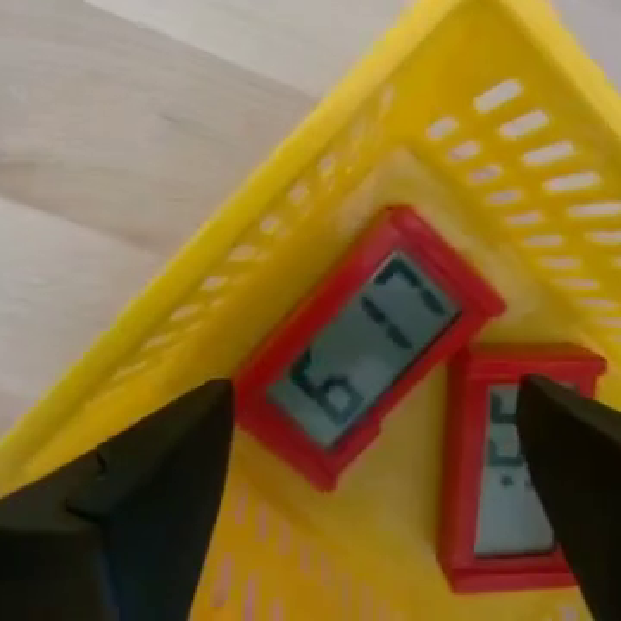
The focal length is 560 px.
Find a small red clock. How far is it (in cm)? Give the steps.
Location: (402, 302)
Endpoints: (266, 445), (453, 249)
Apparent size = √((453 - 266)² + (445 - 249)²) = 271 px
True size ≈ 6.2 cm
Distance = focal length · true size / apparent size = 560 · 6.2 / 271 = 12.8 cm
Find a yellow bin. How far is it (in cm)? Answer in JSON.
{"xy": [478, 100], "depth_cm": 10.3}
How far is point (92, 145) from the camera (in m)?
0.131
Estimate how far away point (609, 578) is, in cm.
7.8
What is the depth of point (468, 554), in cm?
14.1
